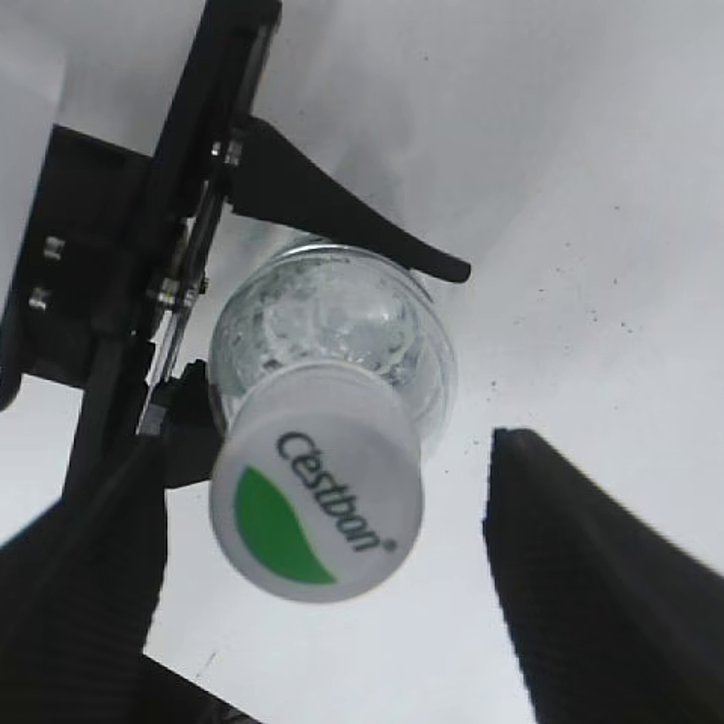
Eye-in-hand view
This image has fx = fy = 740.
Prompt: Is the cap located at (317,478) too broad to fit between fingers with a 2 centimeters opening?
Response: Yes

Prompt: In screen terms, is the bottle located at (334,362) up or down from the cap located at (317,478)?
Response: up

